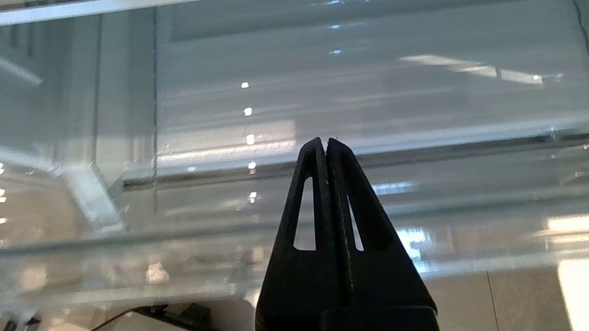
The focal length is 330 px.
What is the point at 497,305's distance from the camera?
3.146ft

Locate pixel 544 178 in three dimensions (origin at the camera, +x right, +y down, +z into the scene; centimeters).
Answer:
(22.1, 1.2, 29.3)

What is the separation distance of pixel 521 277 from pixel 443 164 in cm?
89.5

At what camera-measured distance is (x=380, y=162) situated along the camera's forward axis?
1.031 ft

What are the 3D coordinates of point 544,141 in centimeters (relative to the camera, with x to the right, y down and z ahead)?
(22.2, -2.2, 29.4)

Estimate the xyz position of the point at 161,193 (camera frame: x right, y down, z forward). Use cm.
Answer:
(-12.9, 2.7, 32.3)

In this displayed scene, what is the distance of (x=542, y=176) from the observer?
29.3 centimetres

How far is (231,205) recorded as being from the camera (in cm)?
31.6

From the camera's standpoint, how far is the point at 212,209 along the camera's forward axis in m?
0.318

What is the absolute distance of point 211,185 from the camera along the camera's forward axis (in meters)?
0.321

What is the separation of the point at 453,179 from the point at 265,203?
0.174 metres

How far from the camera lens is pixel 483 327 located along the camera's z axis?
0.952m

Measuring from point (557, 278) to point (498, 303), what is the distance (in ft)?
0.599

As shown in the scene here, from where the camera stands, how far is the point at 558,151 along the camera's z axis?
293mm

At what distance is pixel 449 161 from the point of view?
12.08 inches
